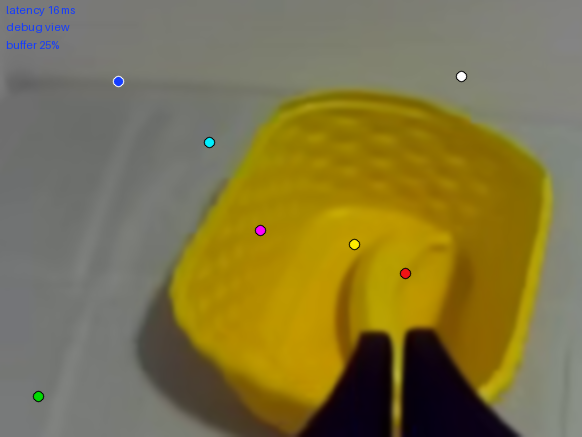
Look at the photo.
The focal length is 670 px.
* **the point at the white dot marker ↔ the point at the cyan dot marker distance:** 9.2 inches
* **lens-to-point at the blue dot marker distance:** 25.3 inches
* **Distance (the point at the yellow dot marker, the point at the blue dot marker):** 12.1 inches
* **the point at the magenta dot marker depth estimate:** 17.9 inches
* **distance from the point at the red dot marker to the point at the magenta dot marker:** 4.4 inches
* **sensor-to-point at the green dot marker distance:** 17.2 inches
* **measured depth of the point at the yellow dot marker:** 19.9 inches
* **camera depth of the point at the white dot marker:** 22.7 inches
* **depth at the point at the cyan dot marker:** 23.1 inches
